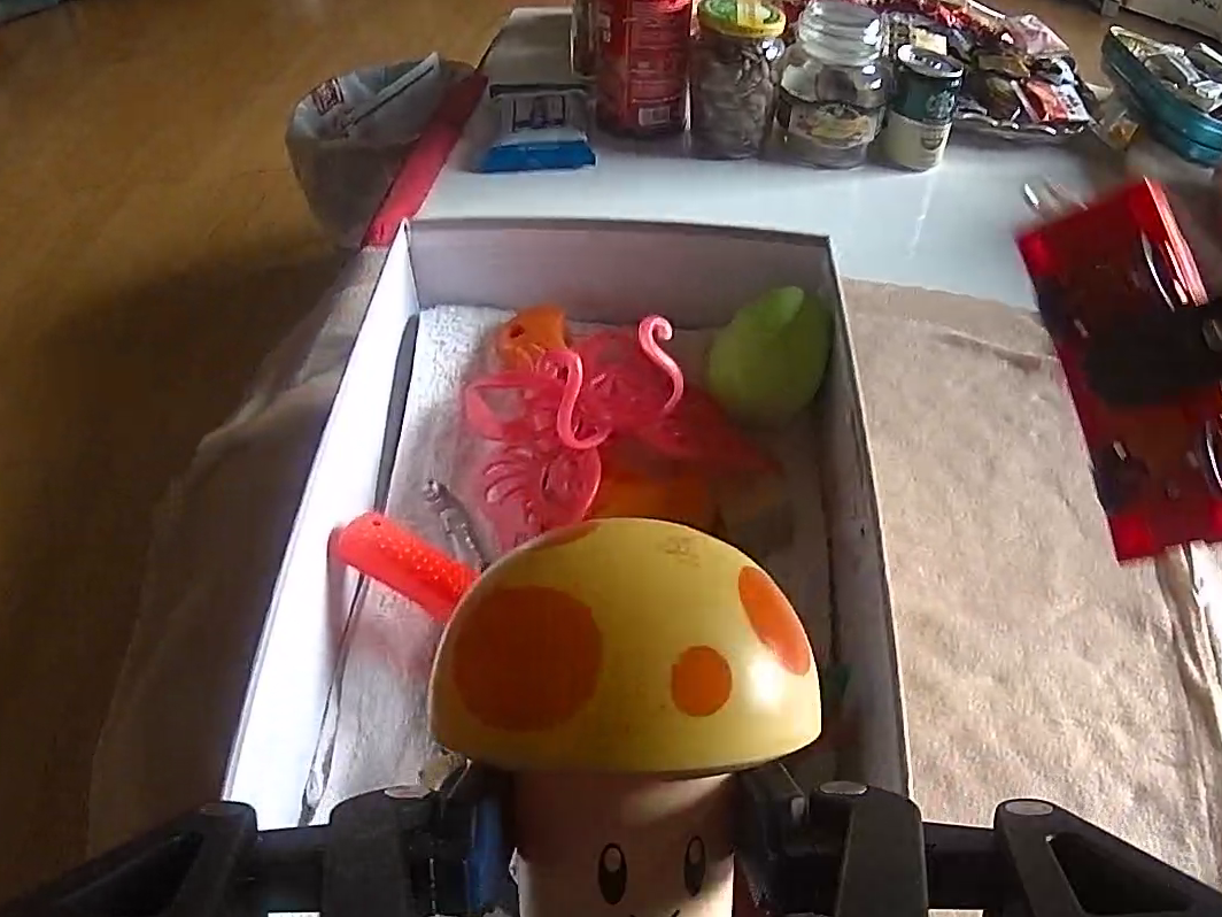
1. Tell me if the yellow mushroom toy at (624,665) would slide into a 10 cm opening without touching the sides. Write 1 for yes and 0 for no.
1
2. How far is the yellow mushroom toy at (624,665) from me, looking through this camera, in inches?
4.3 in
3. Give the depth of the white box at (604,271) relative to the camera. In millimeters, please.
392 mm
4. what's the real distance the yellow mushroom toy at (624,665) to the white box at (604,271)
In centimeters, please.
32.0 cm
